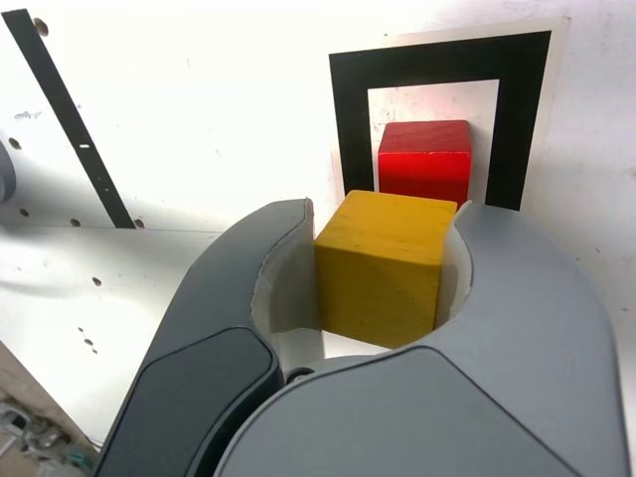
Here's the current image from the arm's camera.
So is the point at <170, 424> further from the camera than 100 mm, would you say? no
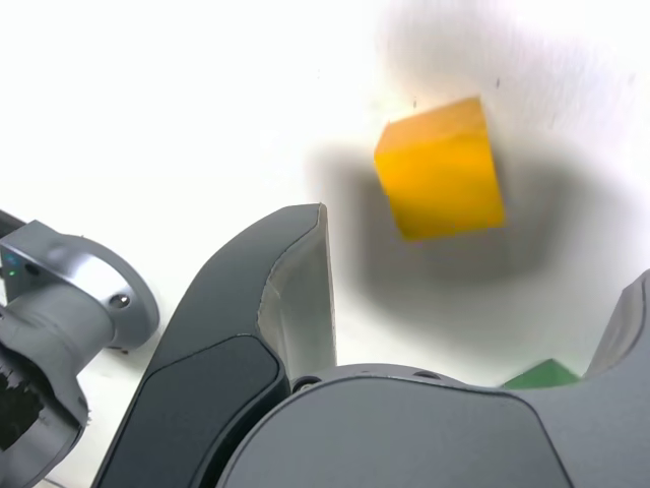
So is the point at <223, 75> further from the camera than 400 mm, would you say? no
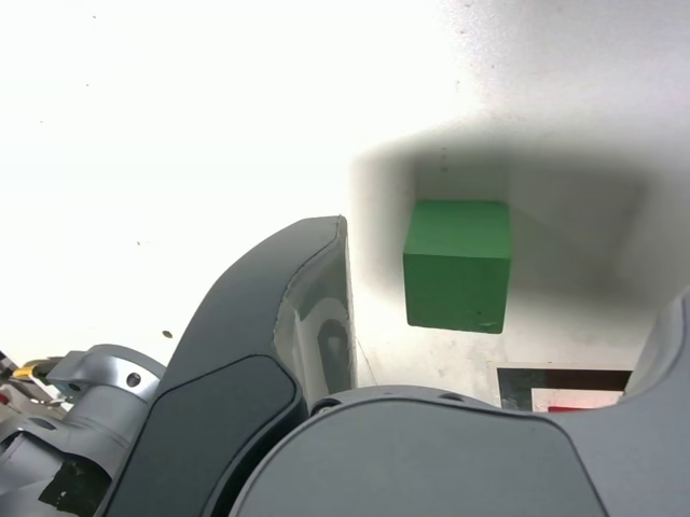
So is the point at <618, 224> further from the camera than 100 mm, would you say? yes
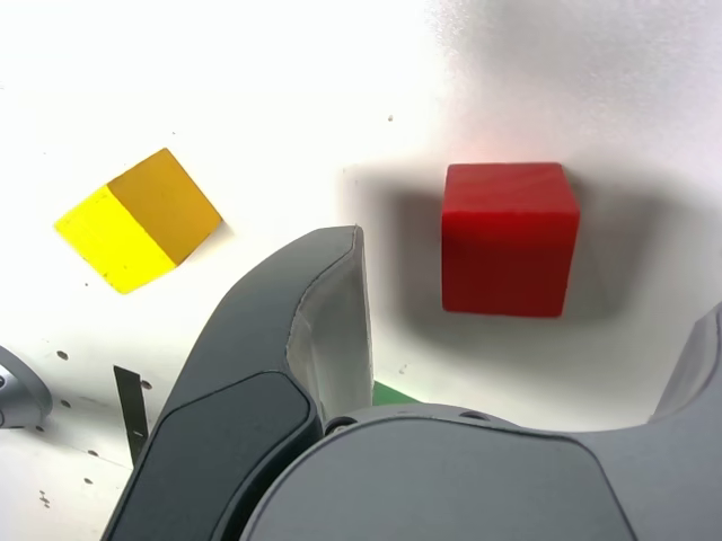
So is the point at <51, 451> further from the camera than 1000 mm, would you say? no
